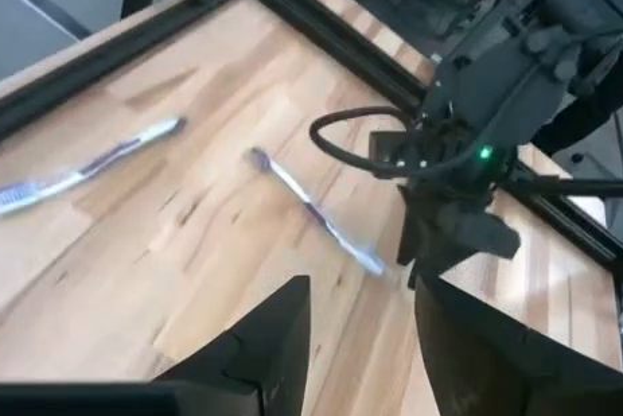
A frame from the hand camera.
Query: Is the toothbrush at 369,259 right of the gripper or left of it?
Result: Right.
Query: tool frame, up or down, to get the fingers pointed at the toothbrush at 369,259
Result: Down.
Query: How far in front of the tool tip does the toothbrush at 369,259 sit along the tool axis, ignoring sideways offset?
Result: Approx. 323 millimeters.
